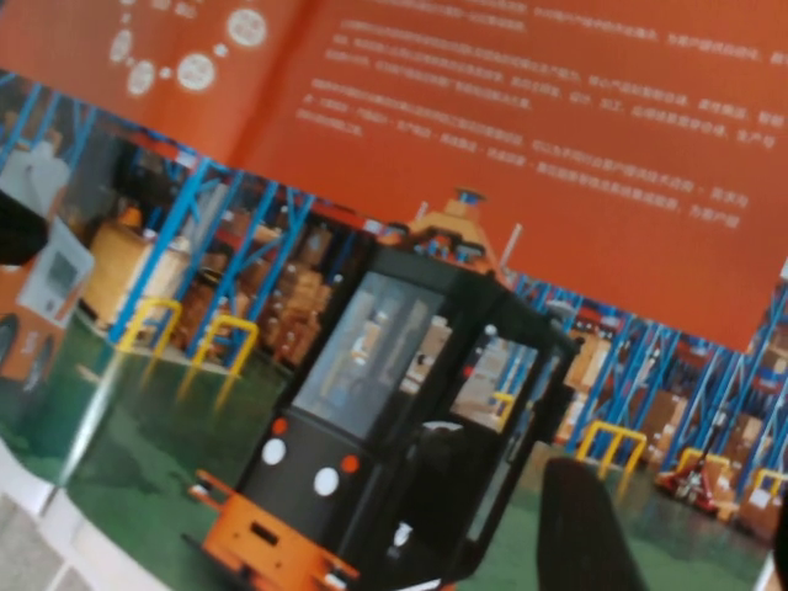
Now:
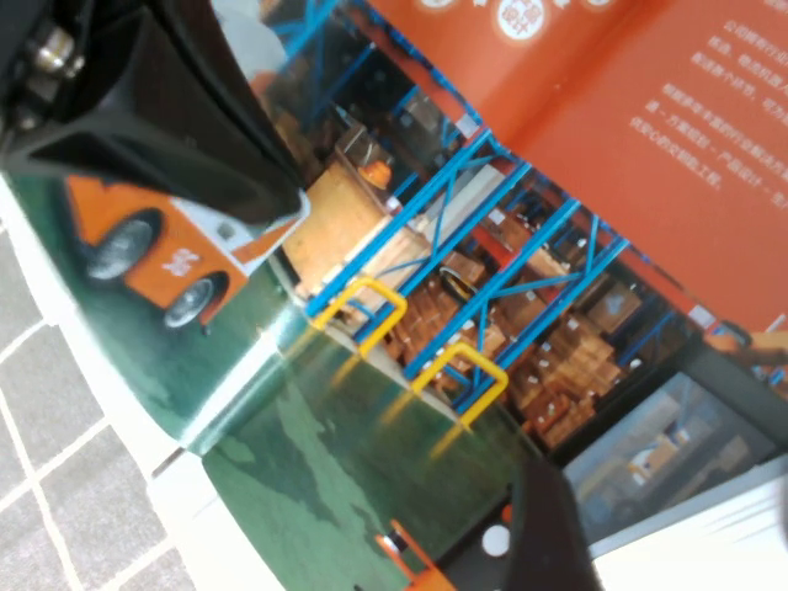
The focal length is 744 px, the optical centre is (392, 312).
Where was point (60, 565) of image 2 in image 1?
out of view
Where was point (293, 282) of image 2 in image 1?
[93, 319]
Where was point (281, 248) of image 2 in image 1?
[81, 298]
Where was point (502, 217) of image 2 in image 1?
[232, 214]
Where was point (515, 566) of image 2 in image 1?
on the gripper
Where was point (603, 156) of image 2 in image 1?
[290, 144]
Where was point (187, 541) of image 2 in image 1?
[78, 555]
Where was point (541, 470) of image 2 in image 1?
on the gripper
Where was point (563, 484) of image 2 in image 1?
on the gripper
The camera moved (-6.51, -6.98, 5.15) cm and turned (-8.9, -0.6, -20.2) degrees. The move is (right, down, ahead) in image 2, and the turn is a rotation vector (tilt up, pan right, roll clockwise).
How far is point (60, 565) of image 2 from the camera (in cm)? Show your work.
Match in image 1: out of view, so can't triangulate
Depth by eye ≈ 25.0 cm
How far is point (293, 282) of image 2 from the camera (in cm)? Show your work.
Match in image 1: (93, 319)
Lens distortion: small
Without the rotation = (93, 319) rotated by (8.9, 0.6, 20.2) degrees = (132, 100)
Disparity in y = 100 - 282 = -182 px
Pixels from centre = 100 - 312 = -212 px
Depth = (focal length * move down - pixels from centre * move ahead) / disparity = (744 * (-6.98) - (-212) * 5.15) / (-182) = (-5193.12 - (-1091.8)) / (-182) = -4101.32 / (-182) = 22.5 cm
